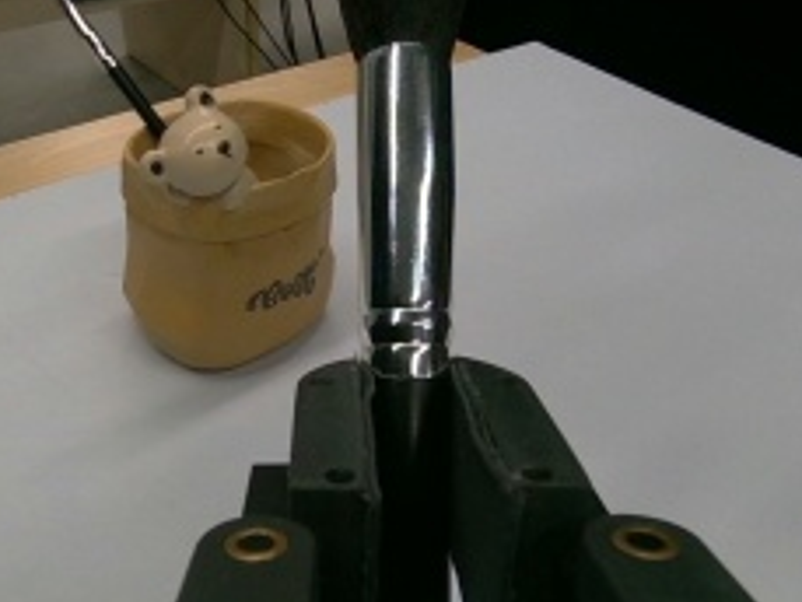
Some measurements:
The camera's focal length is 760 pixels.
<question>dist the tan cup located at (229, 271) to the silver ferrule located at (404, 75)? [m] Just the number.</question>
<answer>0.185</answer>
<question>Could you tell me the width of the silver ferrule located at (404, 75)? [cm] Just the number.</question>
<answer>1.0</answer>
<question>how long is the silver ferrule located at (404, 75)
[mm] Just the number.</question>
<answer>39</answer>
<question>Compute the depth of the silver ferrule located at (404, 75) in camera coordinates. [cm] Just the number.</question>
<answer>8.8</answer>
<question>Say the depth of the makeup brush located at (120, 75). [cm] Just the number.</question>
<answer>27.1</answer>
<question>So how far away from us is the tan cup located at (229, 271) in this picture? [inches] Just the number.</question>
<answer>10.6</answer>
